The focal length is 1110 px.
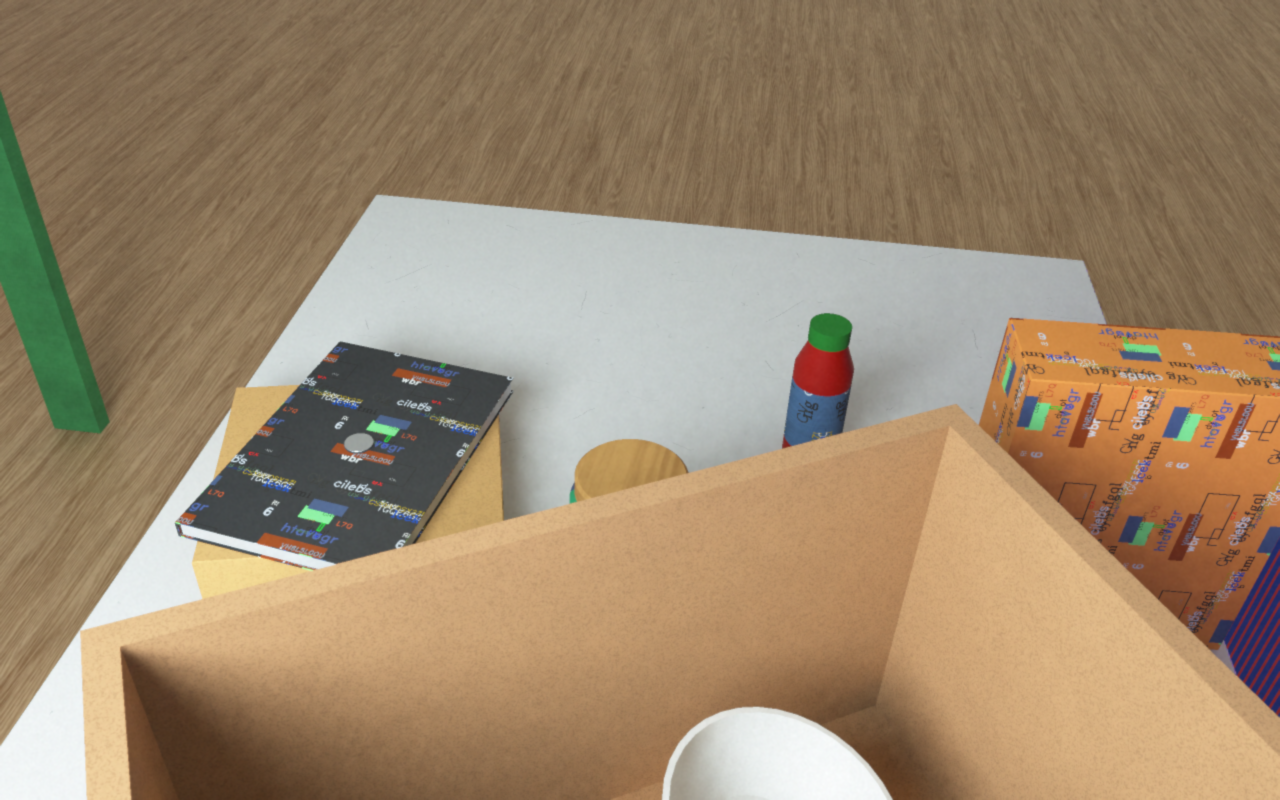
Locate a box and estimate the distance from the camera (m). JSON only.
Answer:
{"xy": [1152, 450], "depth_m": 0.622}

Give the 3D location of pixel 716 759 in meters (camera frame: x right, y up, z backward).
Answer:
(0.036, -0.171, -0.528)

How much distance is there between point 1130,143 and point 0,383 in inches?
102.84

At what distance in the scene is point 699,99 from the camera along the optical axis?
2.977 meters

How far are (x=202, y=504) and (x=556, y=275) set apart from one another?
0.431 metres

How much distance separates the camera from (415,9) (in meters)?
3.454

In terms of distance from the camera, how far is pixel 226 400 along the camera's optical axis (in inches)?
74.35

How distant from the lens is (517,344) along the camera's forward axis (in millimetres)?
959

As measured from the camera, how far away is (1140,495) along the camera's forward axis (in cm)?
64.2

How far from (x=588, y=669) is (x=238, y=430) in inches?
15.28

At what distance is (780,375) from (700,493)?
1.499 ft

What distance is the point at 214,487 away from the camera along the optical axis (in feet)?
2.405

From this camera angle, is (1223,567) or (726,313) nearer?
(1223,567)

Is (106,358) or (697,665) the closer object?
(697,665)

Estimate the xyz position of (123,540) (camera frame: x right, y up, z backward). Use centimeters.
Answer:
(-75.3, -20.5, -162.2)

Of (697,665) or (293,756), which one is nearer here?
(293,756)

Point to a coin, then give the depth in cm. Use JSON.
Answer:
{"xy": [358, 443], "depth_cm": 77.0}

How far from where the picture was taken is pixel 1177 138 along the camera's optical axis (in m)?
2.887

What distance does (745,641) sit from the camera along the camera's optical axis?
0.576 metres
